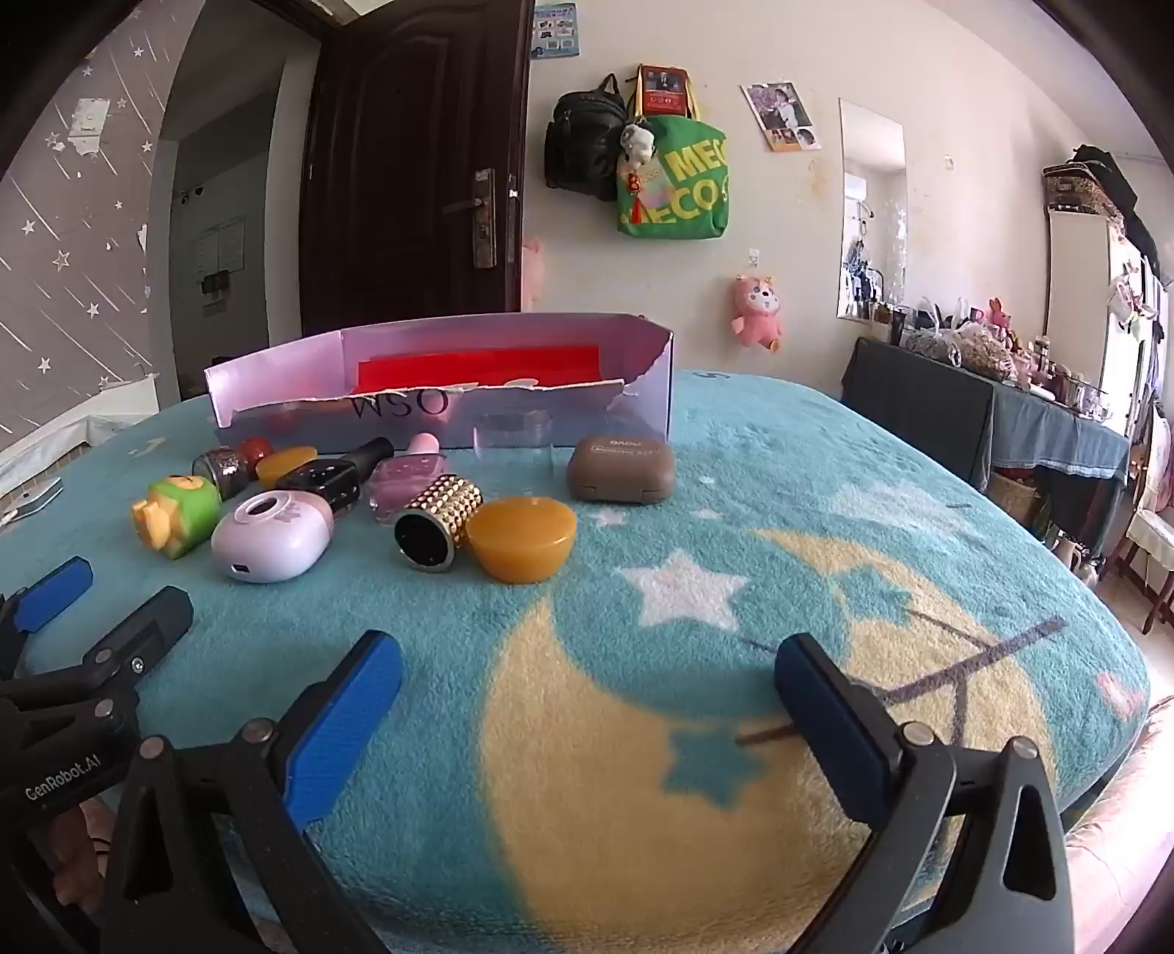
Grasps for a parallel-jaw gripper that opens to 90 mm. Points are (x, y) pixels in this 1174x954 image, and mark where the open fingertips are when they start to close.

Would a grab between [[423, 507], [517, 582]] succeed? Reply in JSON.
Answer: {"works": false, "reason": "blocked"}

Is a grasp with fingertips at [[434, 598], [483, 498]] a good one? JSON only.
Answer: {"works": true}

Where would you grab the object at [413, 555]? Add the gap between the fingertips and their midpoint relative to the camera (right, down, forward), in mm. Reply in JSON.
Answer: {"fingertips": [[390, 531], [607, 548]], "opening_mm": 82, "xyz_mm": [-34, 11, 155]}

